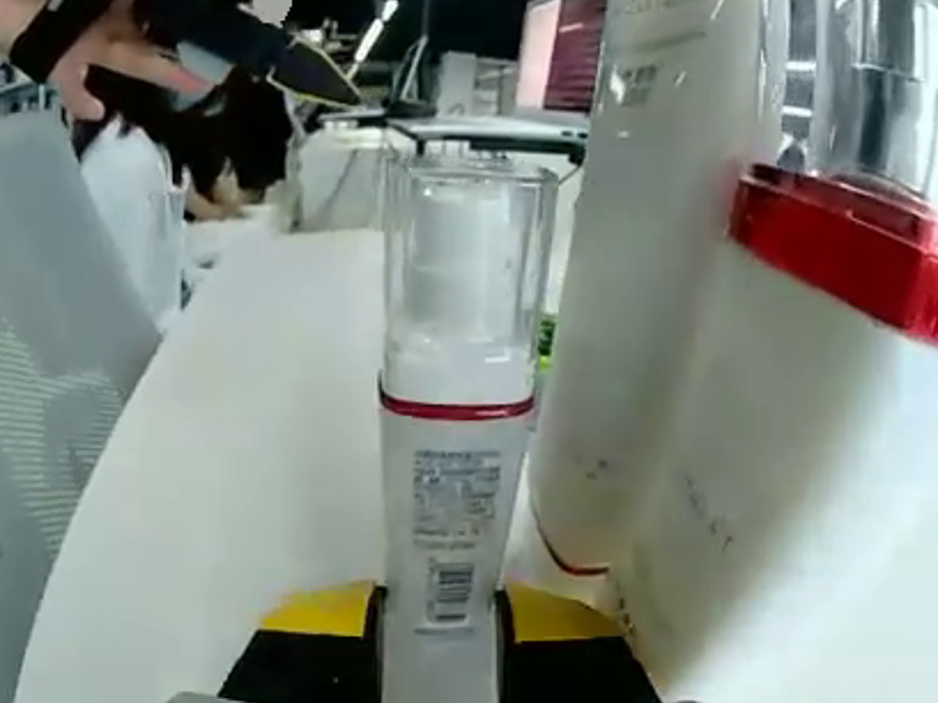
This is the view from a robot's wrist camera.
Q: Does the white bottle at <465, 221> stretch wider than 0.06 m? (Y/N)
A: N
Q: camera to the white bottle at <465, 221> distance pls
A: 70 mm, roughly.
